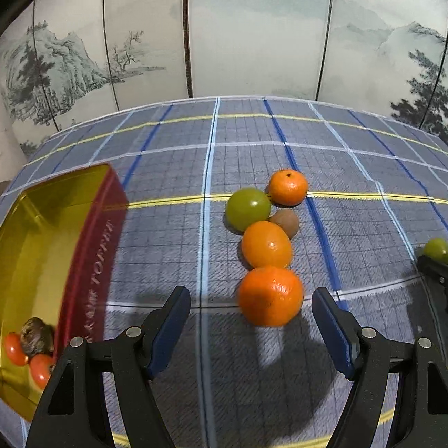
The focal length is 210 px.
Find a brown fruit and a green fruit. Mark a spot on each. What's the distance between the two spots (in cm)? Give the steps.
Brown fruit: pixel (286, 218), depth ~ 16.5 cm
Green fruit: pixel (248, 206), depth ~ 16.1 cm
Offset in the image plane ~ 3.2 cm
Depth offset = 16.5 - 16.1 = 0.4 cm
Straight-line distance = sqrt(offset in the image plane**2 + depth offset**2) = sqrt(3.2**2 + 0.4**2) = 3.2 cm
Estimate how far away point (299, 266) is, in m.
0.163
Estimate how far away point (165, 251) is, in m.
0.168
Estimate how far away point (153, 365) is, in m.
0.059
